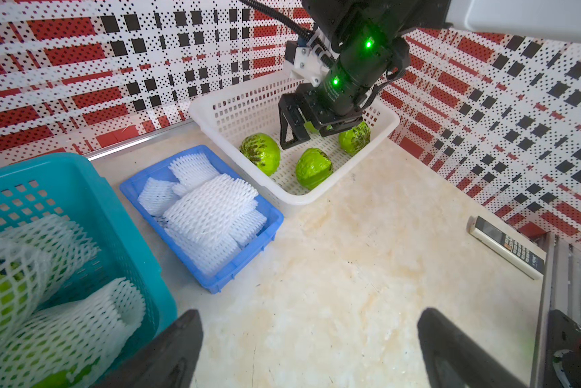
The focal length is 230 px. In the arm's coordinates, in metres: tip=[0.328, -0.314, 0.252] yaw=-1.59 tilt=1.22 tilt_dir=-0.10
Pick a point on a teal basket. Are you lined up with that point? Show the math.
Teal basket: at (115, 203)
Spot straight below the gripper: (272, 381)
Error right in the image ≈ -0.191 m
Error up in the image ≈ 0.132 m
Image right, in the arm's axes = (cos(yaw), sin(yaw)) = (cos(-1.59), sin(-1.59)) = (-0.019, -1.000)
Image up, in the arm's axes = (-sin(yaw), cos(yaw)) = (1.000, -0.019)
Move = error right × image right + error up × image up = -0.191 × (-0.019, -1.000) + 0.132 × (1.000, -0.019) = (0.136, 0.188) m
Goal = tip + move = (0.328, -0.314) + (0.136, 0.188) = (0.464, -0.126) m
Length of the move = √(0.136² + 0.188²) = 0.232 m
Lined up (within 0.02 m)? 0.232 ≥ 0.02, so no
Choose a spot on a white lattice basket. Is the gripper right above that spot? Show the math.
White lattice basket: at (298, 199)
Spot straight below the gripper: (272, 381)
Error right in the image ≈ 0.009 m
Error up in the image ≈ 0.169 m
Image right, in the arm's axes = (cos(yaw), sin(yaw)) = (cos(-1.59), sin(-1.59)) = (-0.019, -1.000)
Image up, in the arm's axes = (-sin(yaw), cos(yaw)) = (1.000, -0.019)
Move = error right × image right + error up × image up = 0.009 × (-0.019, -1.000) + 0.169 × (1.000, -0.019) = (0.169, -0.012) m
Goal = tip + move = (0.328, -0.314) + (0.169, -0.012) = (0.497, -0.326) m
Length of the move = √(0.169² + (-0.012)²) = 0.169 m
Lined up (within 0.02 m)? 0.169 ≥ 0.02, so no
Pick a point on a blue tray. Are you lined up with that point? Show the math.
Blue tray: at (215, 279)
Spot straight below the gripper: (272, 381)
Error right in the image ≈ -0.079 m
Error up in the image ≈ 0.083 m
Image right, in the arm's axes = (cos(yaw), sin(yaw)) = (cos(-1.59), sin(-1.59)) = (-0.019, -1.000)
Image up, in the arm's axes = (-sin(yaw), cos(yaw)) = (1.000, -0.019)
Move = error right × image right + error up × image up = -0.079 × (-0.019, -1.000) + 0.083 × (1.000, -0.019) = (0.085, 0.077) m
Goal = tip + move = (0.328, -0.314) + (0.085, 0.077) = (0.413, -0.237) m
Length of the move = √(0.085² + 0.077²) = 0.115 m
Lined up (within 0.02 m)? 0.115 ≥ 0.02, so no
